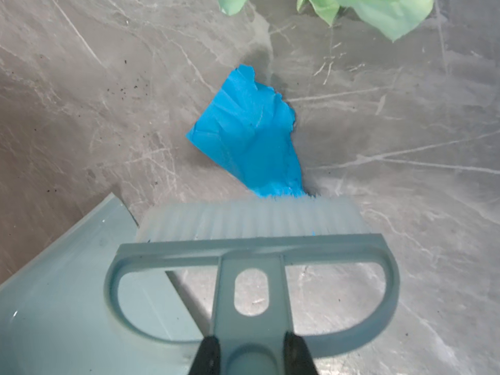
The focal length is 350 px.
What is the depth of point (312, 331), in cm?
19.9
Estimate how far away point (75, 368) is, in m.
0.214
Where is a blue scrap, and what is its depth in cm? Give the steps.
Location: (241, 132)
Opposite edges: (213, 98), (300, 167)
Span in pixels = sqrt((300 - 213)^2 + (167 - 98)^2) = 111 px
True span ≈ 6.5 cm
Distance from the camera = focal length * true span / span in pixels = 350 * 6.5 / 111 = 20.5 cm
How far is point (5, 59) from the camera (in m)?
0.247
